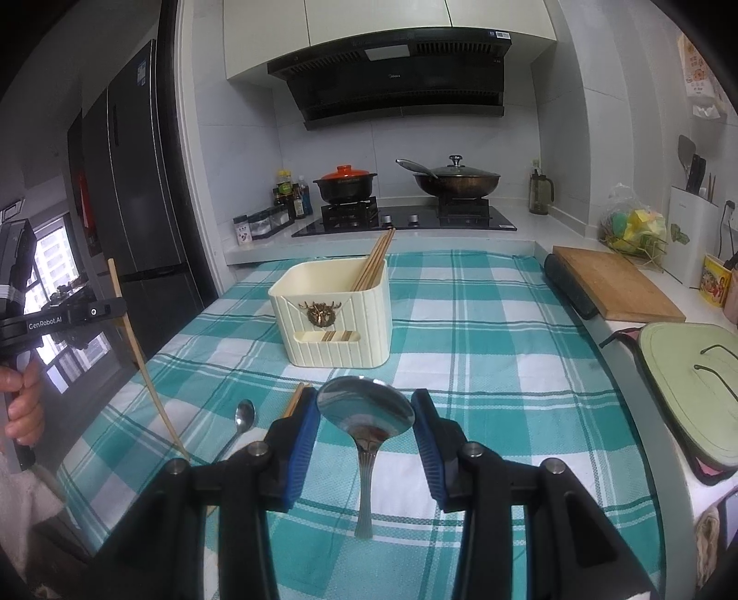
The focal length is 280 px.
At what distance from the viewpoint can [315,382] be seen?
0.393 m

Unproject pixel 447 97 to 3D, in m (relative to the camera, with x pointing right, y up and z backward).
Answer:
(0.341, 0.904, -0.855)

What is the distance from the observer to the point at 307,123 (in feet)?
3.415

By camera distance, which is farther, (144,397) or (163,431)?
(144,397)

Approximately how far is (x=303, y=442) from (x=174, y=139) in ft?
3.473

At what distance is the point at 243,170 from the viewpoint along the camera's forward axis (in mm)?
975

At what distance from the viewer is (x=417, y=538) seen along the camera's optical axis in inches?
7.63

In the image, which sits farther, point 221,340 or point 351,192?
point 351,192

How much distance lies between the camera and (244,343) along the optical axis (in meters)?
0.500

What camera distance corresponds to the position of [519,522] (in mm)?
183

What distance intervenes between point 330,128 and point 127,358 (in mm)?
2260

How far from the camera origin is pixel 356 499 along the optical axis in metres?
0.239

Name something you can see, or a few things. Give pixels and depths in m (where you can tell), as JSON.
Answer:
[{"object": "fridge", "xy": [134, 208], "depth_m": 0.862}, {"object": "large steel spoon", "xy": [366, 406], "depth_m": 0.113}, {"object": "chopstick", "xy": [295, 399]}, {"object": "green lid", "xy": [692, 388]}, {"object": "wooden cutting board", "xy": [616, 289]}, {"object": "small spoon", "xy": [242, 423], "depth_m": 0.326}]

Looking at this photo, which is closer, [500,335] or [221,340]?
[500,335]

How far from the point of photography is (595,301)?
1.141ft

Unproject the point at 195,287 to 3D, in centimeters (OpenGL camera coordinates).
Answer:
(-66.0, 12.3, -97.0)

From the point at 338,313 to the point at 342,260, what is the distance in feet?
0.432

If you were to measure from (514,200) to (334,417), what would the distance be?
1.343m
